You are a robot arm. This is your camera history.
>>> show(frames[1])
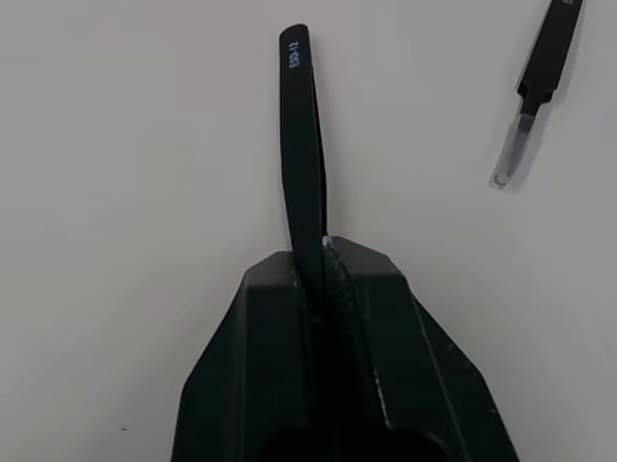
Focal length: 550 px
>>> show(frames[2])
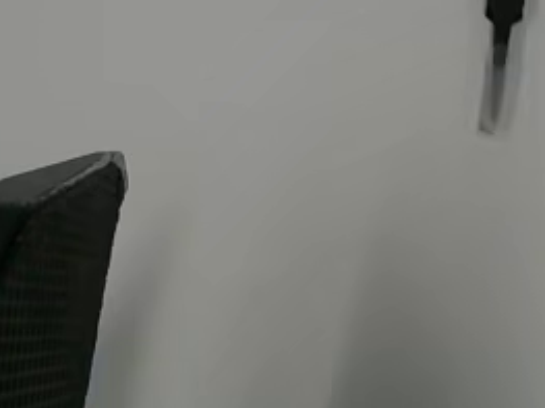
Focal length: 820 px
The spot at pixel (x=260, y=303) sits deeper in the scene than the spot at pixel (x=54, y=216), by 61mm.
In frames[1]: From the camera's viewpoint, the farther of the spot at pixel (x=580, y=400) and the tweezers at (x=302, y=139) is the tweezers at (x=302, y=139).
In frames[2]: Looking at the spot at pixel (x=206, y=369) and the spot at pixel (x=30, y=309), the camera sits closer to the spot at pixel (x=30, y=309).
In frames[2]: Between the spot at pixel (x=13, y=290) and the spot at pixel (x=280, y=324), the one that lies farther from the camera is the spot at pixel (x=280, y=324).
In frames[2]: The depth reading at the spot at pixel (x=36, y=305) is 76mm.
